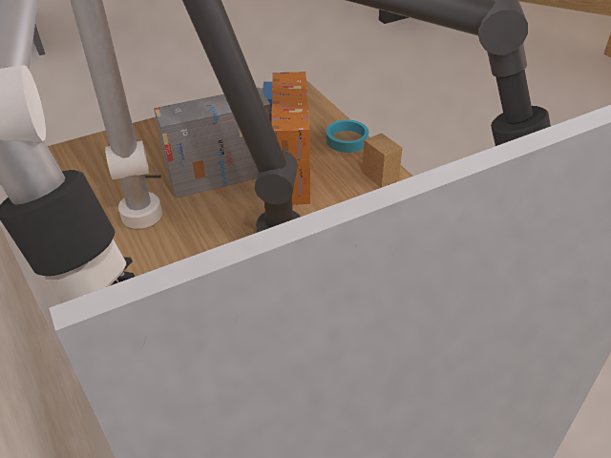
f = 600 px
what is distance of the spot at (115, 175) to the camera
1) 103 cm 2) 40 cm 3) 166 cm 4) 64 cm
=> 1) 103 cm
Tell me if the spot at (287, 189) is farther away than the box at pixel (381, 159).
1) No 2) Yes
=> 1) No
Find the difference in distance from the camera, the spot at (143, 218) versus the spot at (392, 450).
1) 20 cm 2) 68 cm 3) 37 cm 4) 124 cm
=> 3) 37 cm
What's the z-distance of the spot at (516, 29) from the camera?
1) 9 cm 2) 38 cm 3) 80 cm 4) 18 cm
=> 3) 80 cm
